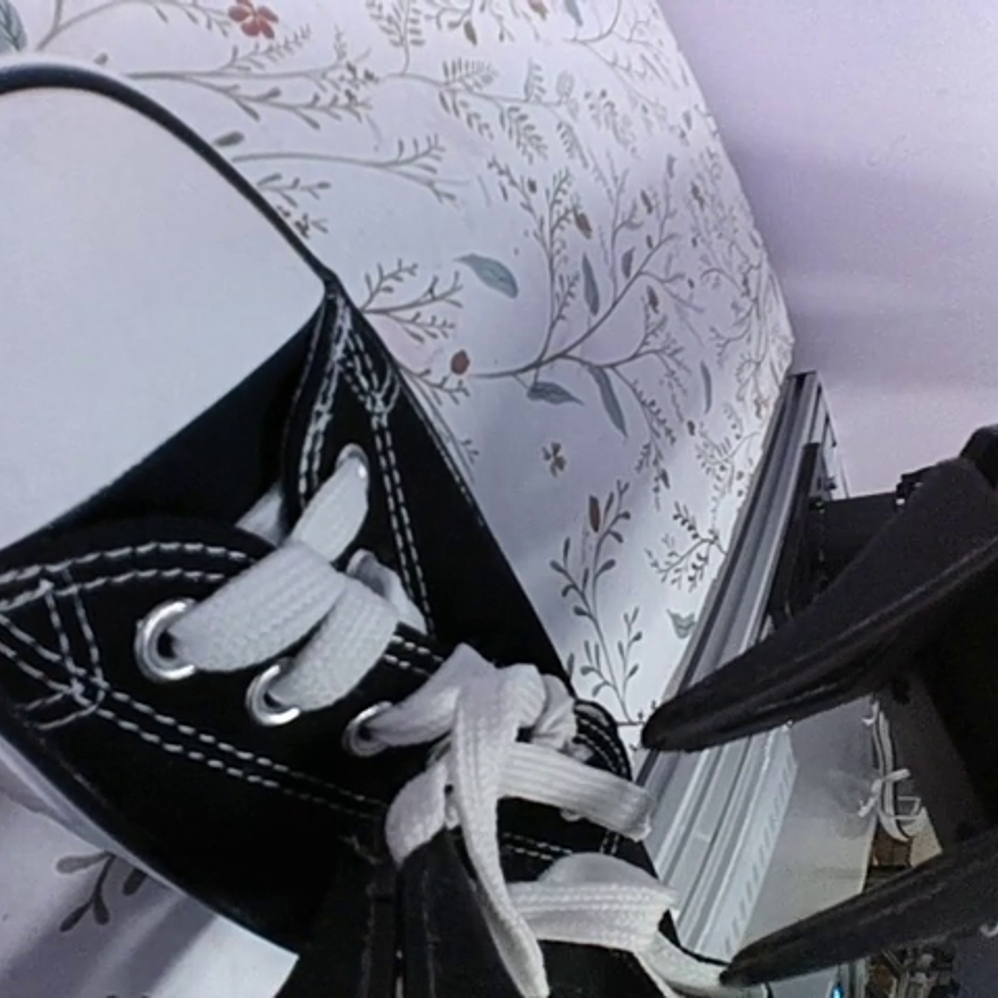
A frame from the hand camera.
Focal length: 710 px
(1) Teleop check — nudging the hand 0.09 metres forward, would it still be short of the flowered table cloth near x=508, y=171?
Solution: Yes
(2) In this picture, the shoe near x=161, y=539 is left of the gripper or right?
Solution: Left
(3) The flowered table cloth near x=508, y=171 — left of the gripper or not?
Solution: No
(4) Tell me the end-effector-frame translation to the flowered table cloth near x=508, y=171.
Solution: 0.034 metres to the right; 0.089 metres up; 0.168 metres forward
